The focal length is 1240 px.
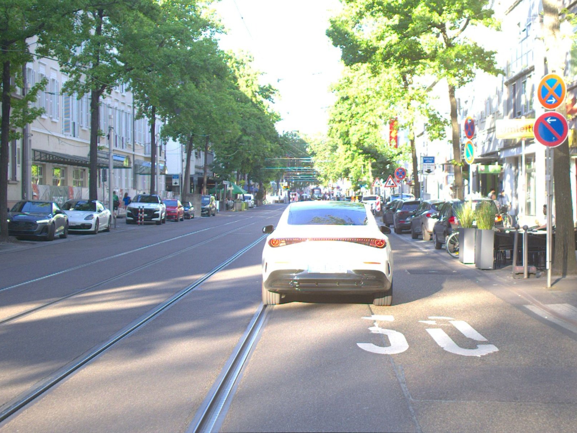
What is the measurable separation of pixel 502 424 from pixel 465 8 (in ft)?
105

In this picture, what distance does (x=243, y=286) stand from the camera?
2058cm

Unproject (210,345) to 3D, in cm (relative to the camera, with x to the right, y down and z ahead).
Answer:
(-81, 132, 1272)

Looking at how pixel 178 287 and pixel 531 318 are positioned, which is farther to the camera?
pixel 178 287

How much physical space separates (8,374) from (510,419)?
4640 mm

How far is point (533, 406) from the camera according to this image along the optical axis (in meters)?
9.06

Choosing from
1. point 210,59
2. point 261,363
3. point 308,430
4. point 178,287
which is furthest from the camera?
point 210,59

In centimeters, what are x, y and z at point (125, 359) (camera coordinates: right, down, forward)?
(-154, 134, 1168)

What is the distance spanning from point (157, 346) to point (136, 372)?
71.9 inches

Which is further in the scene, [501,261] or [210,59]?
[210,59]

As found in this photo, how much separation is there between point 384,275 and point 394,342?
317 cm

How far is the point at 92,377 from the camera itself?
1061cm

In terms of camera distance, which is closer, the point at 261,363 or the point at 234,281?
the point at 261,363

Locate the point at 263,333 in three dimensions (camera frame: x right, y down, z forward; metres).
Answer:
(-0.28, 1.30, 13.85)

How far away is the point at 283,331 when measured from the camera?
13898 mm

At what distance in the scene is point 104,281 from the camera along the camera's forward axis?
22286mm

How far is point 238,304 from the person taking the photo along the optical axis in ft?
57.1

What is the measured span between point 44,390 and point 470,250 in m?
22.1

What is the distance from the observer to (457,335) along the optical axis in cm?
1361

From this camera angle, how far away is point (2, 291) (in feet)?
66.6

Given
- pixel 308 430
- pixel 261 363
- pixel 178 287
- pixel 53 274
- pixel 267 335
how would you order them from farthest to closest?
pixel 53 274
pixel 178 287
pixel 267 335
pixel 261 363
pixel 308 430

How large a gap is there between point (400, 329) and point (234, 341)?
2.09 m

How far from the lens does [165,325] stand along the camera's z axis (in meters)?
14.7
